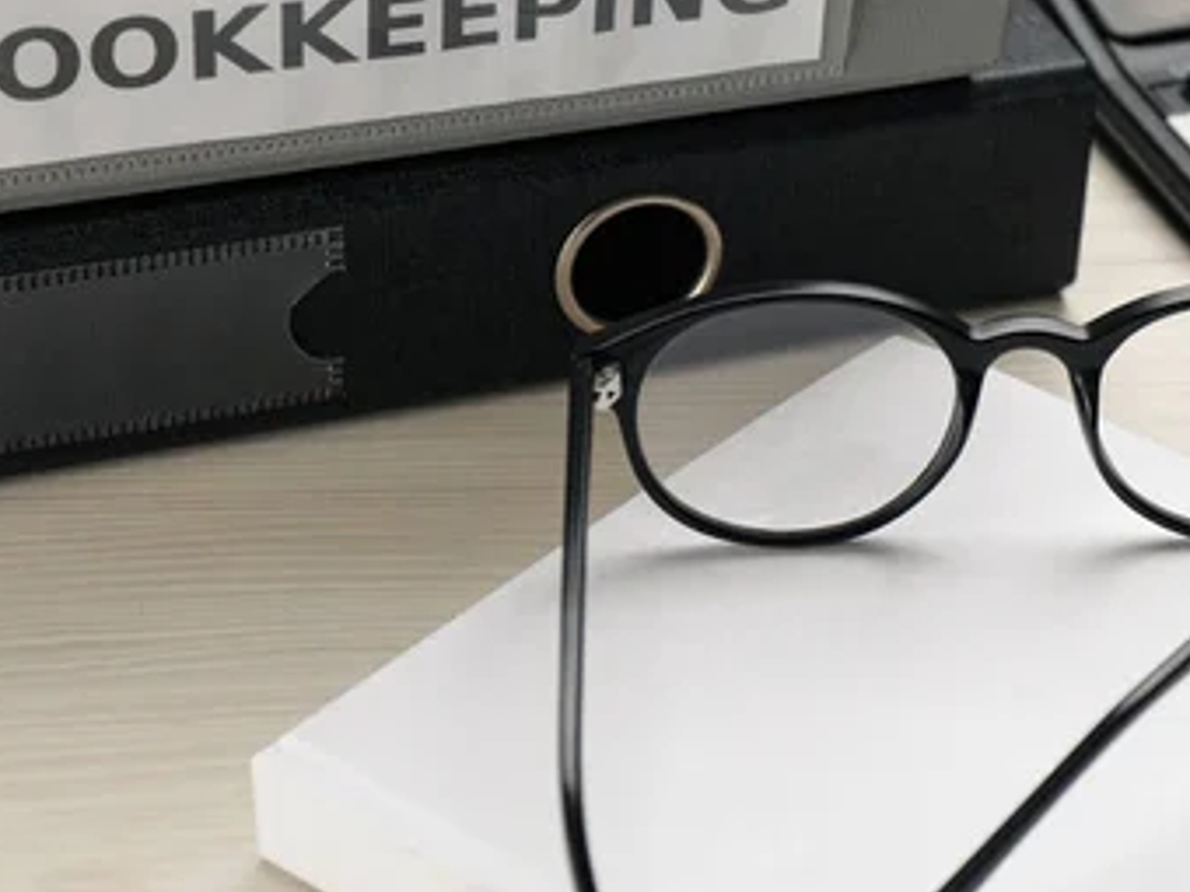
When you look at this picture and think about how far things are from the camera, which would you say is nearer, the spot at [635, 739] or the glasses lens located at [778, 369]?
The spot at [635, 739].
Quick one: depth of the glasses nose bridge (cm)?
About 62.6 cm.
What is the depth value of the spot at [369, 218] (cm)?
About 63.5 cm.
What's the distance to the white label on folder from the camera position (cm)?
About 61.9 cm.
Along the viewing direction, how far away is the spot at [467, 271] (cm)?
About 64.7 cm.
